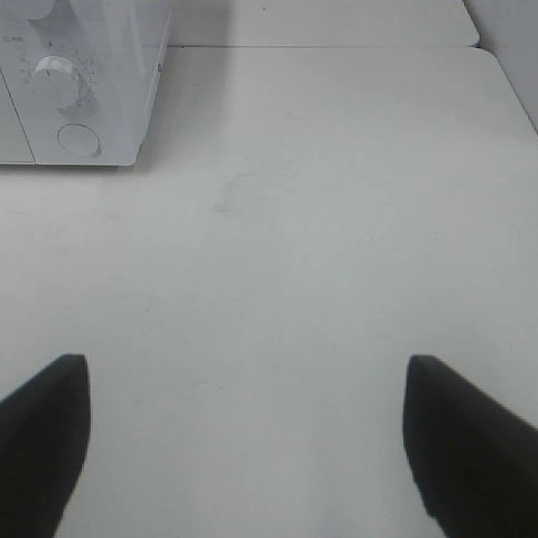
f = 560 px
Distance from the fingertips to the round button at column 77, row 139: 42.5 centimeters.
